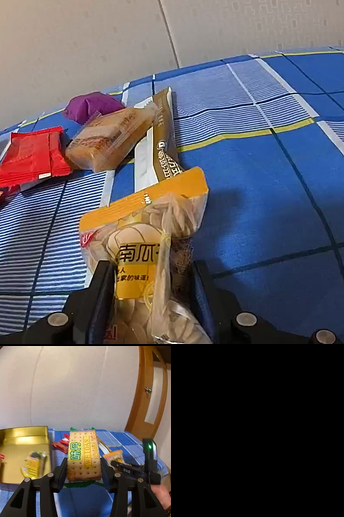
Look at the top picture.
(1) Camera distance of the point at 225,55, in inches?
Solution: 15 in
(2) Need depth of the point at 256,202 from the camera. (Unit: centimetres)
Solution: 15 cm
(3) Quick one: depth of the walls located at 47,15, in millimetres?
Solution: 316 mm
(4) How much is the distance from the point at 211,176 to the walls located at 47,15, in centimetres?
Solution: 34 cm
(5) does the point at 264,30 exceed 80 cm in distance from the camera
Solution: No
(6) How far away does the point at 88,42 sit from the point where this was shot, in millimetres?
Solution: 355 mm
